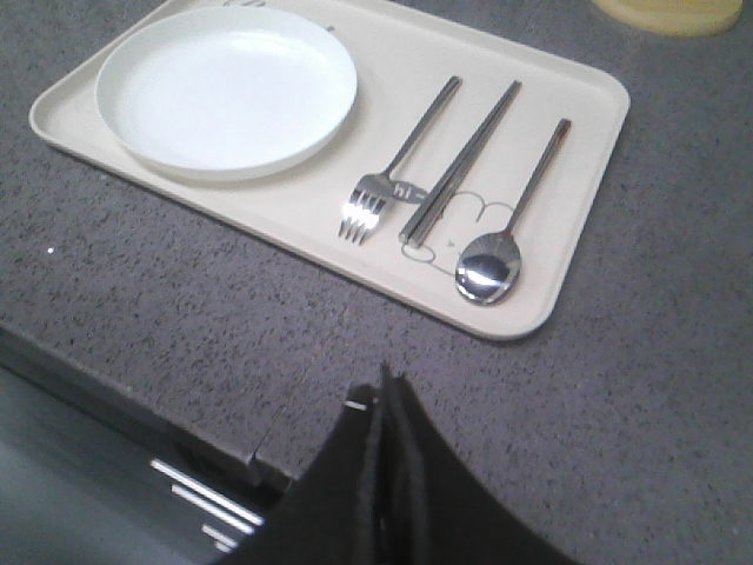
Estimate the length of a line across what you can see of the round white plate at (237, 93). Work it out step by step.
True size ≈ 18.1 cm
Opposite edges: (97, 94), (354, 94)
Apparent size = 354 - 97 = 257 px
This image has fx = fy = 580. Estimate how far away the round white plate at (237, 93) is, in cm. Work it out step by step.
Distance from the camera = focal length · true size / apparent size = 580 · 18.1 / 257 = 40.8 cm
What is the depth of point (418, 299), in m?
0.329
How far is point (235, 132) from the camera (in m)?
0.410
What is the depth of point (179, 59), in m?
0.452
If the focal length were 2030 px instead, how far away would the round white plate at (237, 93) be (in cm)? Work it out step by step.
Distance from the camera = focal length · true size / apparent size = 2030 · 18.1 / 257 = 143.0 cm
